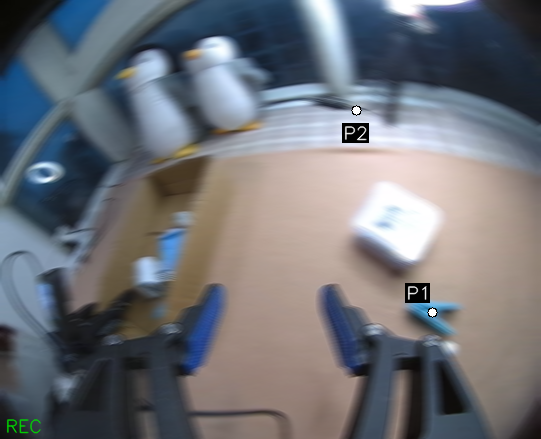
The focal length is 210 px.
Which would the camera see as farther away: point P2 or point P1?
point P2

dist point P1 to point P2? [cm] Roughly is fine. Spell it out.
thirty-three centimetres

